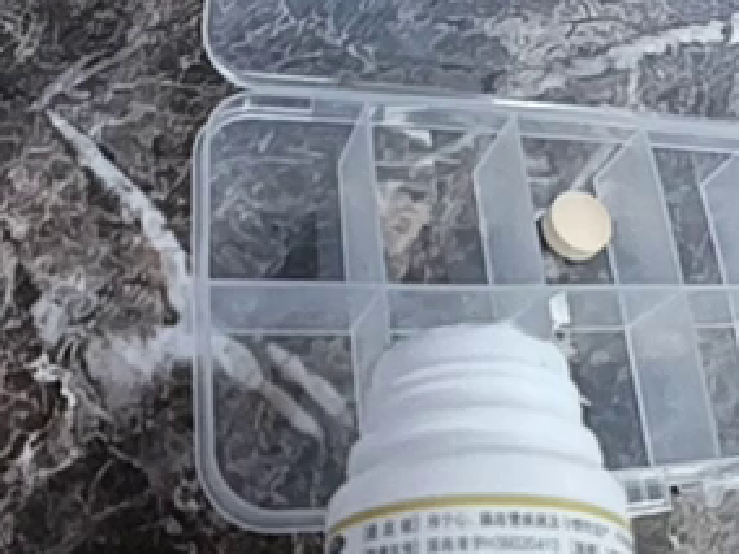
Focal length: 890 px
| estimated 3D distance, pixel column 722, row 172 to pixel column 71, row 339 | 5.0in. |
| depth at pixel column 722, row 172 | 6.7in. |
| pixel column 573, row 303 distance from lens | 5.8in. |
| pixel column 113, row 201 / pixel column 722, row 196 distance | 4.5in. |
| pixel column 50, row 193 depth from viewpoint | 5.5in. |
